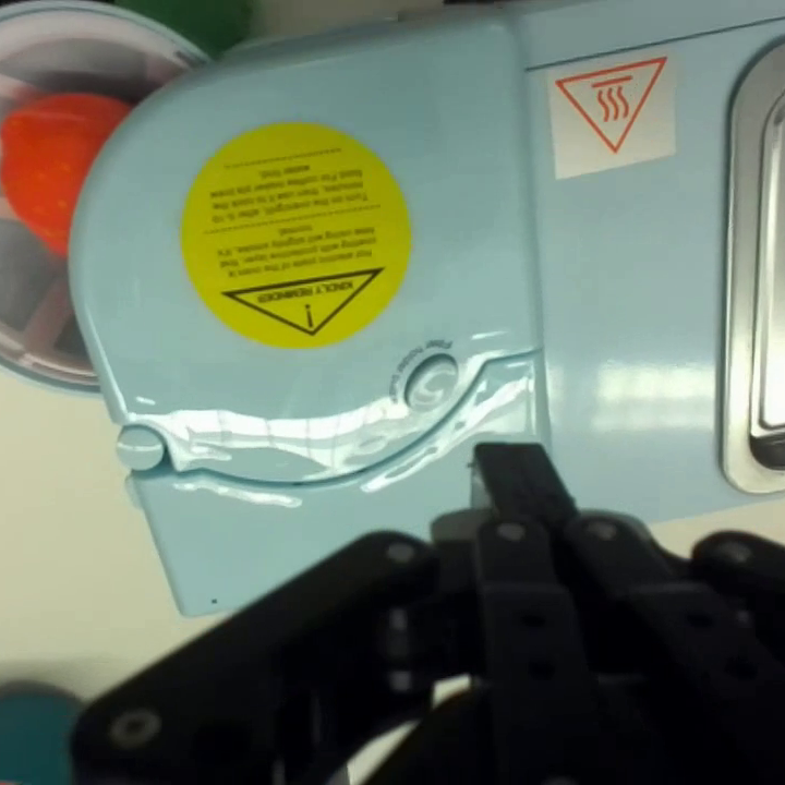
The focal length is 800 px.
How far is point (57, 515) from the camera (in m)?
0.501
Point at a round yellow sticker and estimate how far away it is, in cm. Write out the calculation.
Position in the image: (293, 230)
Edges: (181, 235), (410, 235)
Apparent span = 410 − 181 = 229 px
Physical span ≈ 6.5 cm
Distance from the camera = focal length × physical span / apparent span = 800 × 6.5 / 229 = 22.7 cm
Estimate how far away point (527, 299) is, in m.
0.242
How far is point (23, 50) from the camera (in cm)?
22.4
